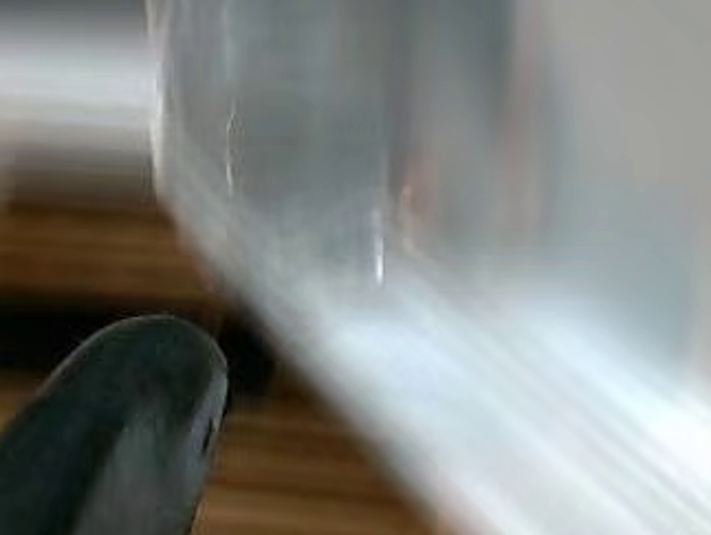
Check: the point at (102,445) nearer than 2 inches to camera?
no

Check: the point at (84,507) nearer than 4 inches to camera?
yes

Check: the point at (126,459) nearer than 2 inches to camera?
no

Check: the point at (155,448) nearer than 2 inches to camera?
no

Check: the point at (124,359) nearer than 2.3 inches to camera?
no

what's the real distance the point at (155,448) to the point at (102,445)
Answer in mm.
Looks like 9 millimetres.

